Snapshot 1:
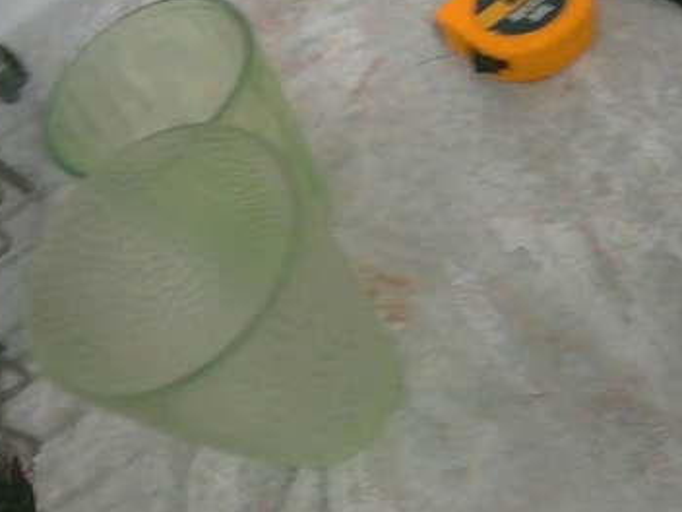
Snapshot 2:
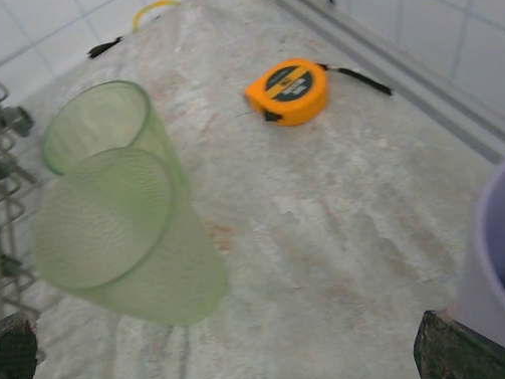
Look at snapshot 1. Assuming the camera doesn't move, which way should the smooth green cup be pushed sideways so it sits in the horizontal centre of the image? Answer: right
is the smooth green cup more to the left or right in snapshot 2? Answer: left
